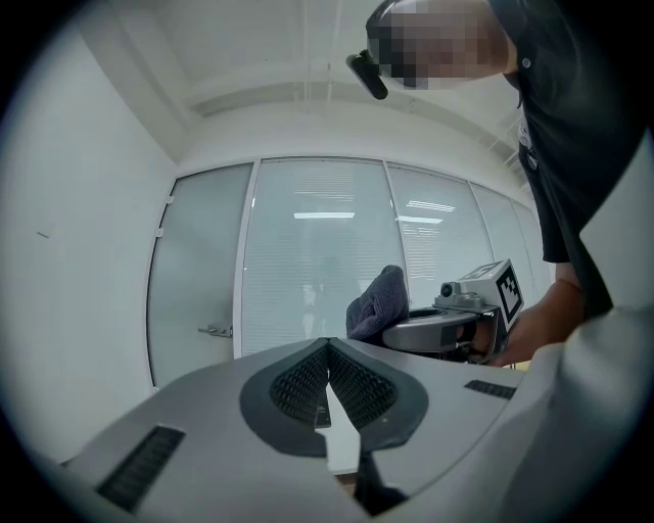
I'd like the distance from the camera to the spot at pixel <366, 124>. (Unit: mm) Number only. 1278
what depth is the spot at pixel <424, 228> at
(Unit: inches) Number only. 40.9
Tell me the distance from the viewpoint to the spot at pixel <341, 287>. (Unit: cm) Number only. 92.9
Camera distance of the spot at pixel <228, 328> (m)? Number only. 0.803
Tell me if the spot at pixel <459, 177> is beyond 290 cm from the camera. no
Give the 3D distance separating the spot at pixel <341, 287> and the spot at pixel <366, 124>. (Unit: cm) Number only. 170.2
